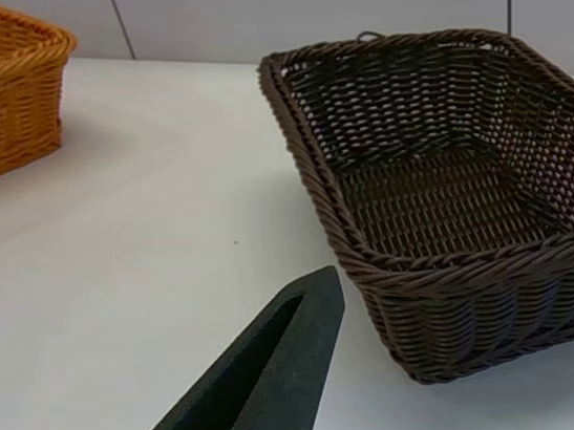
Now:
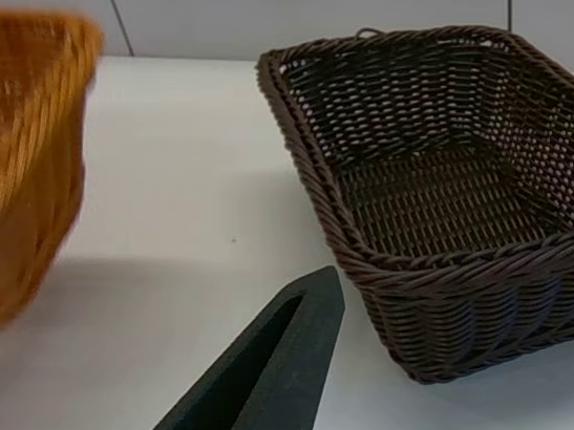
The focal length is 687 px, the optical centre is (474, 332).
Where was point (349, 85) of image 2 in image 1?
[350, 88]
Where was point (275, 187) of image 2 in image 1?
[277, 189]
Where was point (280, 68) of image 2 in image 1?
[282, 71]
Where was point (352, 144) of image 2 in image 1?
[352, 146]
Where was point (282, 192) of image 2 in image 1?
[284, 194]
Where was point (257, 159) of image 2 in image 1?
[260, 162]
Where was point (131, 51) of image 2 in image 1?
[133, 54]
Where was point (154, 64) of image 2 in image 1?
[155, 67]
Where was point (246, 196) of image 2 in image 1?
[247, 198]
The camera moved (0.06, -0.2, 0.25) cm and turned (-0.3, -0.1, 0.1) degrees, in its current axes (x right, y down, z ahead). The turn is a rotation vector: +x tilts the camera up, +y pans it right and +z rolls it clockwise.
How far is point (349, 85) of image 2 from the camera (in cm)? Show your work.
Match in image 1: (350, 88)
Lens distortion: small
Corrected for the turn = (350, 88) rotated by (0.3, 0.1, -0.1) degrees = (351, 84)
Parallax in x = 351 - 349 = 2 px, too small to triangulate
Estimated depth: about 60.2 cm
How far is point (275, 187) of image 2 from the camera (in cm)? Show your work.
Match in image 1: (277, 189)
Lens distortion: small
Corrected for the turn = (277, 189) rotated by (0.3, 0.1, -0.1) degrees = (278, 186)
Parallax in x = 278 - 275 = 3 px, too small to triangulate
Estimated depth: about 62.1 cm
